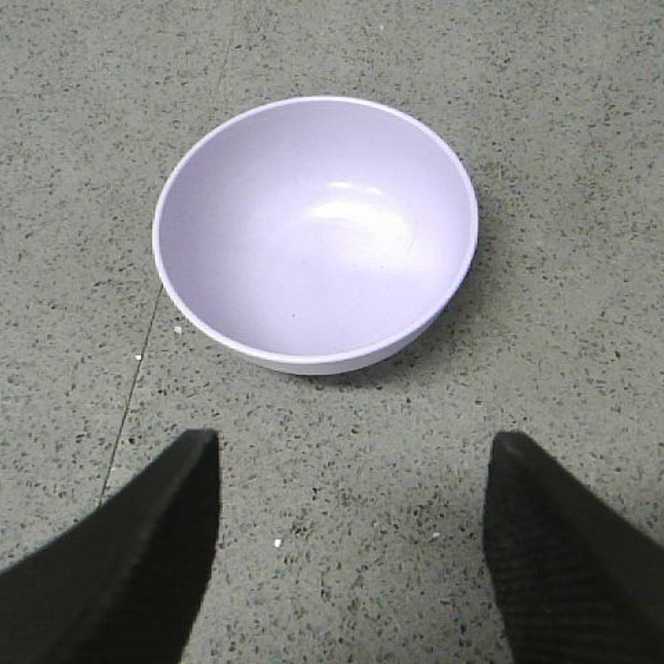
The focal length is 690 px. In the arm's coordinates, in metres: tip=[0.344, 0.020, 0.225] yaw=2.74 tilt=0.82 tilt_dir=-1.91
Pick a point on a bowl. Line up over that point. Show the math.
Bowl: pixel (317, 222)
Going straight down, the gripper lands at: (371, 572)
Offset right in the picture ≈ -0.028 m
Offset up in the picture ≈ 0.162 m
Picture right, in the arm's axes = (cos(yaw), sin(yaw)) = (cos(2.74), sin(2.74)) = (-0.920, 0.391)
Picture up, in the arm's axes = (-sin(yaw), cos(yaw)) = (-0.391, -0.920)
Move = offset right × picture right + offset up × picture up = -0.028 × (-0.920, 0.391) + 0.162 × (-0.391, -0.920) = (-0.038, -0.160) m
New position = tip + move = (0.344, 0.020) + (-0.038, -0.160) = (0.306, -0.140) m
Length of the move = √((-0.038)² + (-0.160)²) = 0.164 m
Lined up before moving (within 0.02 m)? 0.164 ≥ 0.02, so no
